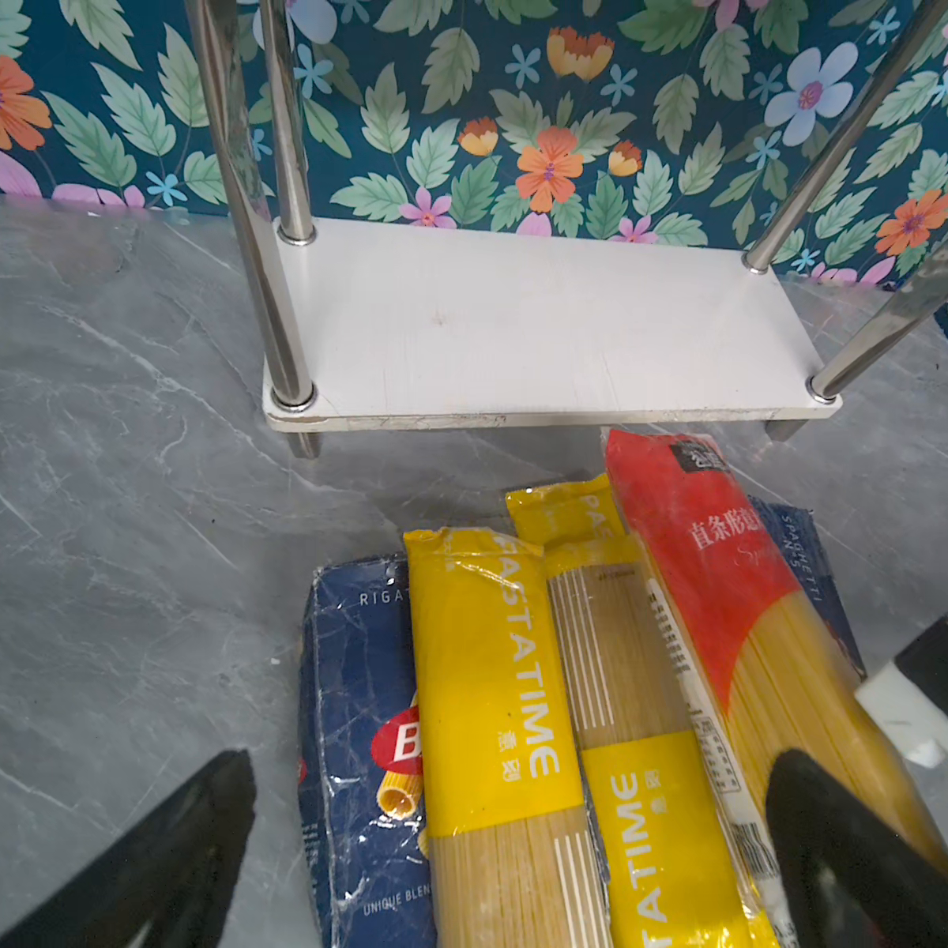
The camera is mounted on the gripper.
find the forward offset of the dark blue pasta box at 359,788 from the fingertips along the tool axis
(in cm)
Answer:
11.9 cm
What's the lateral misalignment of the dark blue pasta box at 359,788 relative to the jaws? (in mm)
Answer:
79 mm to the left
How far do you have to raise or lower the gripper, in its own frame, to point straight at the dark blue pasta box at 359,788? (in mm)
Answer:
170 mm down
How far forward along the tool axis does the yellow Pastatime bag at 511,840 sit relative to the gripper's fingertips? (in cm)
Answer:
9.5 cm
